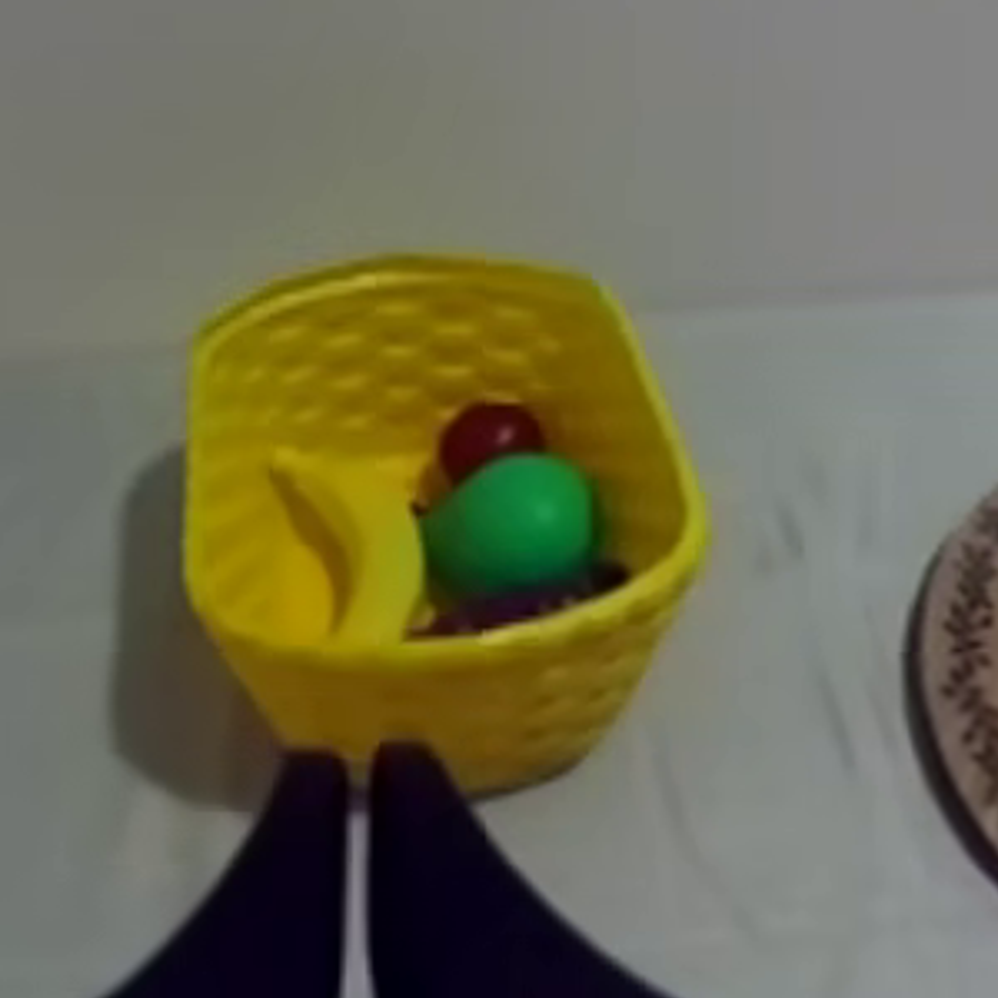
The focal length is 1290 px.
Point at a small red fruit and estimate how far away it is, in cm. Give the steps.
Pixel: (490, 434)
Edge pixels: (441, 453), (534, 416)
Apparent span = sqrt((534 - 441)**2 + (453 - 416)**2) = 100 px
Real span ~ 4.6 cm
Depth = focal length * real span / apparent span = 1290 * 4.6 / 100 = 59.3 cm
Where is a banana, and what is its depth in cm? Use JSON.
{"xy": [357, 550], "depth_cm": 55.0}
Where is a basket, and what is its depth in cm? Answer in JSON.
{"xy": [467, 720], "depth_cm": 43.0}
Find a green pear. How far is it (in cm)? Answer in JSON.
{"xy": [513, 517], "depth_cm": 51.8}
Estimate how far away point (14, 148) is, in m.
0.677
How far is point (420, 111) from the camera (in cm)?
65.7
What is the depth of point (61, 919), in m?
0.456
